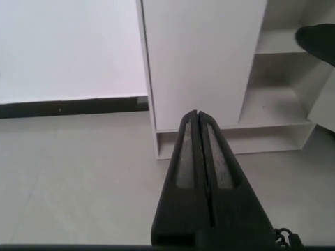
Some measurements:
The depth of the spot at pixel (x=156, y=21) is 13 inches.
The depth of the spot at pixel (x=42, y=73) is 23 inches.
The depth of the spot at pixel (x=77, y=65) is 22 inches.
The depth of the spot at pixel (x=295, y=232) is 16 inches.
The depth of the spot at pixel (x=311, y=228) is 17 inches.
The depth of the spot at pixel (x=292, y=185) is 19 inches.
